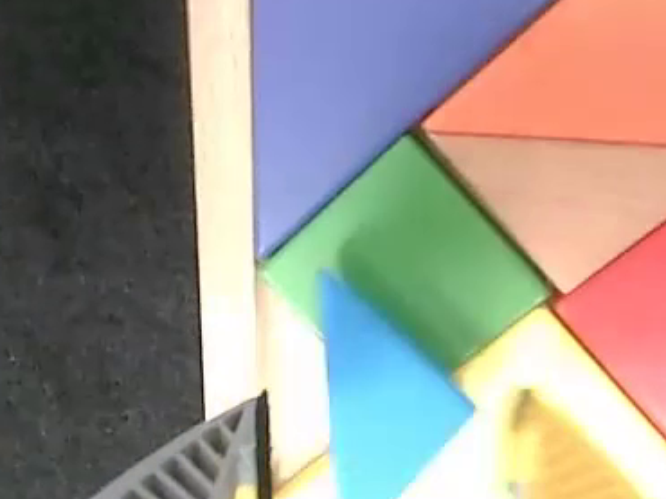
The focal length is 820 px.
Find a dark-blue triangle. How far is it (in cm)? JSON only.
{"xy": [366, 78], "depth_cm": 12.8}
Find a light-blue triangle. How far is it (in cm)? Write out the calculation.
Location: (384, 400)
Opposite edges: (328, 409), (466, 399)
Apparent size = √((466 − 328)² + (409 − 399)²) = 138 px
Real size ≈ 2.1 cm
Distance = focal length × real size / apparent size = 820 × 2.1 / 138 = 12.5 cm
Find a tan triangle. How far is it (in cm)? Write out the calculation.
Location: (582, 193)
Opposite edges: (587, 276), (595, 143)
Apparent size = √((595 − 587)² + (276 − 143)²) = 133 px
Real size ≈ 2.1 cm
Distance = focal length × real size / apparent size = 820 × 2.1 / 133 = 12.9 cm
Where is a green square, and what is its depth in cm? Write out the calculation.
Location: (411, 256)
Opposite edges: (334, 199), (476, 353)
Apparent size = √((476 − 334)² + (353 − 199)²) = 209 px
Real size ≈ 3.5 cm
Distance = focal length × real size / apparent size = 820 × 3.5 / 209 = 13.7 cm
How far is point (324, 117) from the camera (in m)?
0.132
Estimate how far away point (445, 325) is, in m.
0.138
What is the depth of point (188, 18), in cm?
13.4
